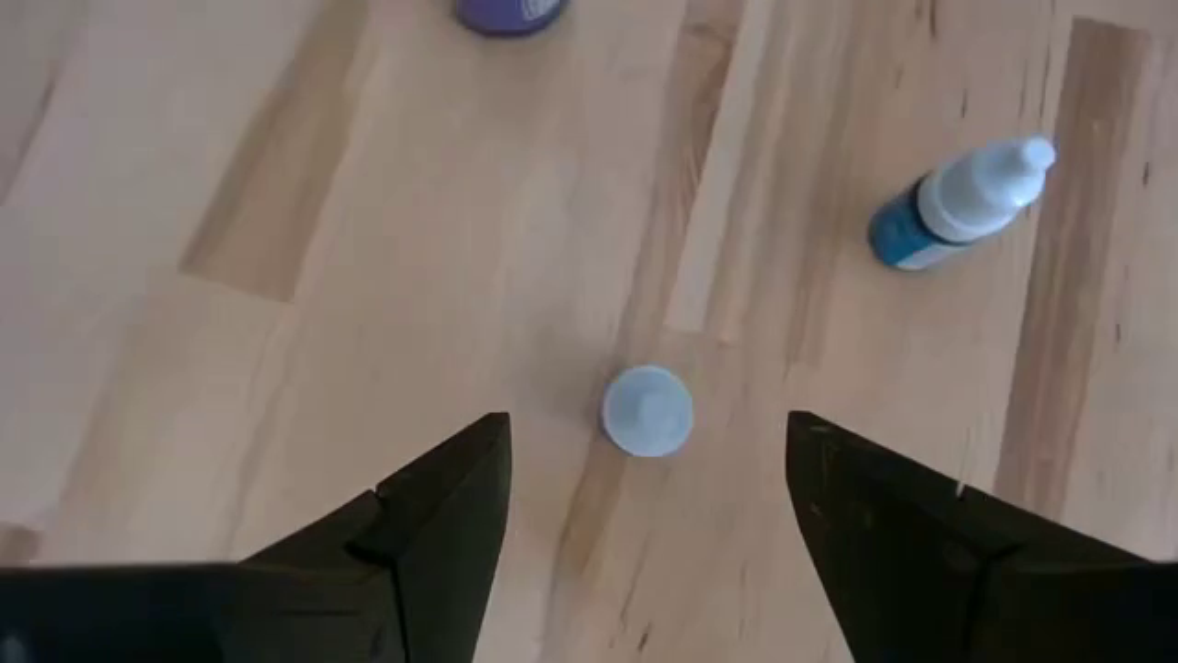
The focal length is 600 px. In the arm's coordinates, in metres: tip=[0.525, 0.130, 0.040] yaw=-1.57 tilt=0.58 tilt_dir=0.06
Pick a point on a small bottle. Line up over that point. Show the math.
Small bottle: at (645, 409)
Where the gripper would land: (650, 435)
Gap right in the image ≈ -0.001 m
Gap up in the image ≈ 0.005 m
Image right, in the arm's axes = (cos(yaw), sin(yaw)) = (cos(-1.57), sin(-1.57)) = (0.001, -1.000)
Image up, in the arm's axes = (-sin(yaw), cos(yaw)) = (1.000, 0.001)
Move = gap right × image right + gap up × image up = -0.001 × (0.001, -1.000) + 0.005 × (1.000, 0.001) = (0.005, 0.001) m
Goal = tip + move = (0.525, 0.130) + (0.005, 0.001) = (0.530, 0.131) m
Length of the move = √(0.005² + 0.001²) = 0.005 m
Lined up before the move (within 0.02 m)? 0.005 < 0.02, so yes
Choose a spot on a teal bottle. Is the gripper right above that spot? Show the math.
Teal bottle: at (958, 199)
Where the gripper would land: (650, 435)
Gap right in the image ≈ 0.063 m
Gap up in the image ≈ 0.047 m
Image right, in the arm's axes = (cos(yaw), sin(yaw)) = (cos(-1.57), sin(-1.57)) = (0.001, -1.000)
Image up, in the arm's axes = (-sin(yaw), cos(yaw)) = (1.000, 0.001)
Move = gap right × image right + gap up × image up = 0.063 × (0.001, -1.000) + 0.047 × (1.000, 0.001) = (0.047, -0.063) m
Goal = tip + move = (0.525, 0.130) + (0.047, -0.063) = (0.572, 0.067) m
Length of the move = √(0.047² + (-0.063)²) = 0.079 m
Lined up (within 0.02 m)? 0.079 ≥ 0.02, so no
